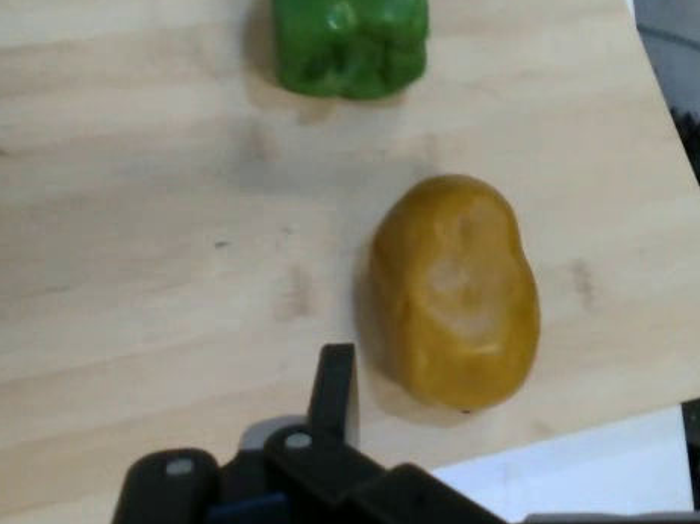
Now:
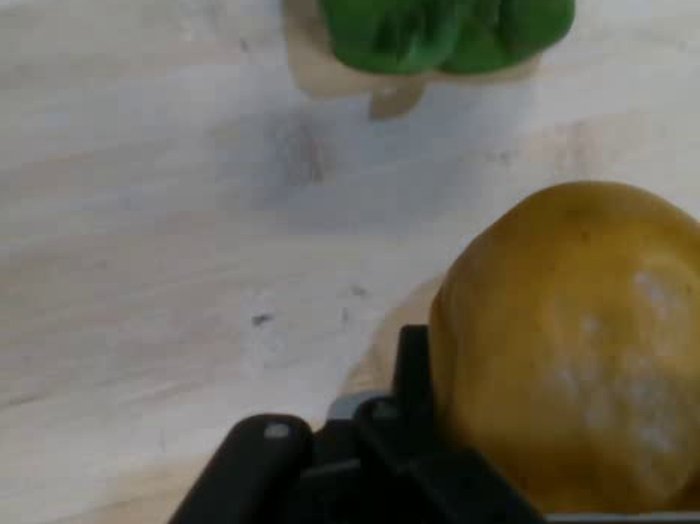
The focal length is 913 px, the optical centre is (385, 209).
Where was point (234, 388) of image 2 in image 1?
[202, 287]
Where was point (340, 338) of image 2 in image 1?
[273, 259]
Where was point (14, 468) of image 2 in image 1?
[52, 332]
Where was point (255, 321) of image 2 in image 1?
[217, 246]
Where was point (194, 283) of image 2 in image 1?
[177, 221]
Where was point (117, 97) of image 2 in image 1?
[129, 102]
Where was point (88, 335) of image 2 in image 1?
[105, 250]
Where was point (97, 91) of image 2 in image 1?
[115, 97]
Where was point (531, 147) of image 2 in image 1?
[398, 149]
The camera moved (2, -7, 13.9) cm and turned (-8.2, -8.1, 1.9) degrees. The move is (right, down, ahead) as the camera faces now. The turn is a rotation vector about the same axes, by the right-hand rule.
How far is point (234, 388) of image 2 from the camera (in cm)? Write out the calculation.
Same point in image 1: (202, 287)
Lens distortion: small
Corrected for the turn = (202, 287) rotated by (8.2, 8.1, -1.9) degrees = (334, 159)
Disparity in y = 159 - 388 = -229 px
Pixels from centre = 159 - 209 = -50 px
Depth = (focal length × move down - pixels from centre × move ahead) / disparity = (913 × (-7) - (-50) × 13.9) / (-229) = (-6391 - (-695)) / (-229) = -5696 / (-229) = 24.9 cm
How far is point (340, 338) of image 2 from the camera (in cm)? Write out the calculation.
Same point in image 1: (273, 259)
Lens distortion: small
Corrected for the turn = (273, 259) rotated by (8.2, 8.1, -1.9) degrees = (402, 130)
Disparity in y = 130 - 338 = -208 px
Pixels from centre = 130 - 209 = -79 px
Depth = (focal length × move down - pixels from centre × move ahead) / disparity = (913 × (-7) - (-79) × 13.9) / (-208) = (-6391 - (-1098.1)) / (-208) = -5292.9 / (-208) = 25.4 cm
